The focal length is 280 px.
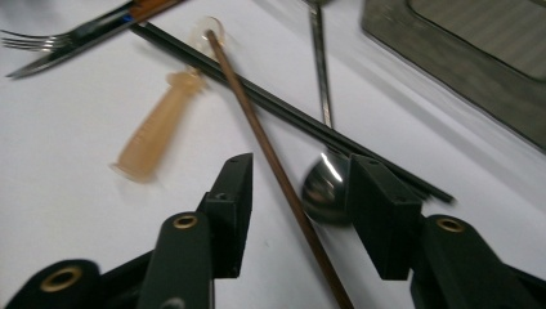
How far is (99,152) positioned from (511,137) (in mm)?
244

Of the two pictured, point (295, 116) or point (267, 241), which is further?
point (295, 116)

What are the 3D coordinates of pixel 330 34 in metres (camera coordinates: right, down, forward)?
(0.043, -0.090, 0.209)

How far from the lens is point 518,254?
127mm

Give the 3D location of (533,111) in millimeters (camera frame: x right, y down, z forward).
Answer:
(131, -22, 140)

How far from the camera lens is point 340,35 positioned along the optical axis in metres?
0.207

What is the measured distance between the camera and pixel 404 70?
0.608 feet

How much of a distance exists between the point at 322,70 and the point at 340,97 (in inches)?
1.00

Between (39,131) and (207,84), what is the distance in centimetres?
12.1

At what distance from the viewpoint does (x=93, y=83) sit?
0.211 m

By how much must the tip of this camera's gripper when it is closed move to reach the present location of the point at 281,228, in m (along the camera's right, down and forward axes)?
(-0.005, 0.030, 0.027)

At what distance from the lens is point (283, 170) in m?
0.156

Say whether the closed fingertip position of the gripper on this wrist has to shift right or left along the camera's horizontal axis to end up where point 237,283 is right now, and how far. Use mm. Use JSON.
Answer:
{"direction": "left", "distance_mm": 25}

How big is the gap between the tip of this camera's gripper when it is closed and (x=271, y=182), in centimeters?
4.2

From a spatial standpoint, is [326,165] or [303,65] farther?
[303,65]

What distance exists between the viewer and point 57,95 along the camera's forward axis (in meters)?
0.209

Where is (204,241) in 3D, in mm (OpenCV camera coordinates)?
(-15, 19, 61)

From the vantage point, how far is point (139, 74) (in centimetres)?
20.9

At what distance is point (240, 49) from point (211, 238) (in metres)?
0.174

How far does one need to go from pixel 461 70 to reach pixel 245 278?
0.163 m

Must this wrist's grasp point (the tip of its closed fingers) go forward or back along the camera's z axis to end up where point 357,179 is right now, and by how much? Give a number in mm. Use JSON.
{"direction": "back", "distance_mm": 22}

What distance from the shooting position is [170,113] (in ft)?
0.578

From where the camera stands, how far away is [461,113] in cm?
16.5

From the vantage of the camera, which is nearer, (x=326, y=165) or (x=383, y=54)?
(x=326, y=165)

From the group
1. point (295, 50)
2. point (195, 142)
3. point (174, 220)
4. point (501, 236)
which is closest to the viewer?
point (174, 220)

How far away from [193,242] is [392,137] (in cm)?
13.6

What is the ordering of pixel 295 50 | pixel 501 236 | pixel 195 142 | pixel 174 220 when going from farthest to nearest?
1. pixel 295 50
2. pixel 195 142
3. pixel 501 236
4. pixel 174 220
